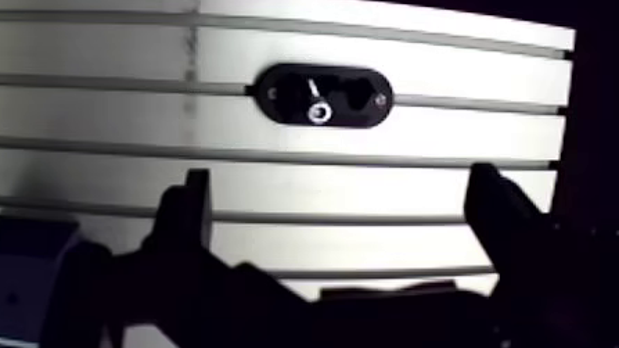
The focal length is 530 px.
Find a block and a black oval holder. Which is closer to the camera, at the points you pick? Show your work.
Block: at (17, 277), depth ≈ 34.0 cm
Black oval holder: at (326, 99), depth ≈ 37.5 cm
Depths: 34.0 < 37.5
Closer to the camera: block
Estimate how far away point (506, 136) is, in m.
0.41
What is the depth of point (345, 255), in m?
0.42
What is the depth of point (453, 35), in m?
0.40
